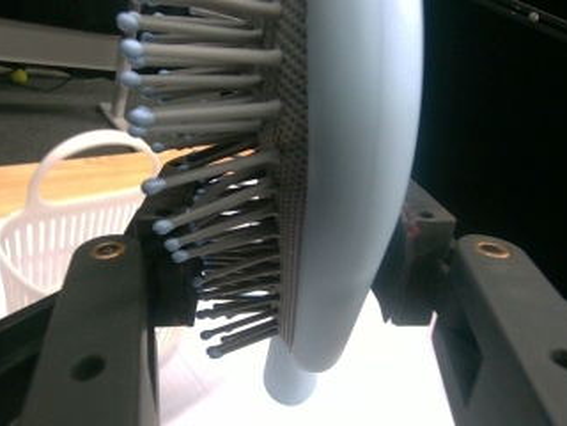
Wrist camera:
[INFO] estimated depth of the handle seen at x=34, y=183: 21.6 centimeters
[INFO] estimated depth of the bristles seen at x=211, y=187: 8.3 centimeters
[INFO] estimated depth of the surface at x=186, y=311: 8.8 centimeters
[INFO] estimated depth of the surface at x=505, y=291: 6.9 centimeters
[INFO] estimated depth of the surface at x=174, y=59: 6.6 centimeters
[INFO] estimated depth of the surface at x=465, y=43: 108.2 centimeters
